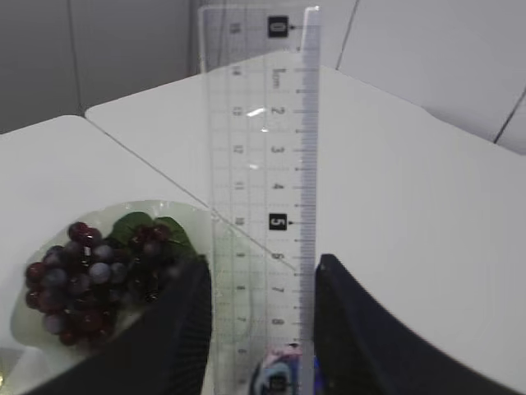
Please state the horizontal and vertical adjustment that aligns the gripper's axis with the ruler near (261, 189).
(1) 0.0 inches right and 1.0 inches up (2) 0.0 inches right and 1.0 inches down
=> (1)
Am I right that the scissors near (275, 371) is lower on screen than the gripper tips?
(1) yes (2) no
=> (1)
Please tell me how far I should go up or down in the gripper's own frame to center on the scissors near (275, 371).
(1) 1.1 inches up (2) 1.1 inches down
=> (2)
